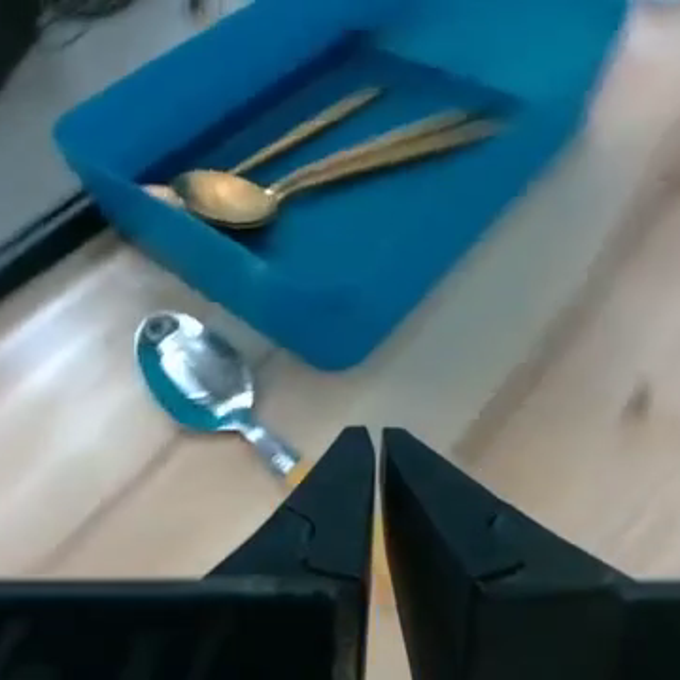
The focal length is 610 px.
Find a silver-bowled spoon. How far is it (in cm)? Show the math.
Pixel: (191, 365)
Edge pixels: (193, 429), (249, 373)
Apparent size = sqrt((249 - 193)^2 + (429 - 373)^2) = 79 px
Actual size: about 3.4 cm
Distance from the camera = focal length * actual size / apparent size = 610 * 3.4 / 79 = 26.3 cm
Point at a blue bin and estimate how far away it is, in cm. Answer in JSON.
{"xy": [469, 44], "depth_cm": 38.5}
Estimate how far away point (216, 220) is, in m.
0.308
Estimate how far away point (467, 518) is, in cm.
7.1
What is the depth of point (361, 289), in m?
0.230
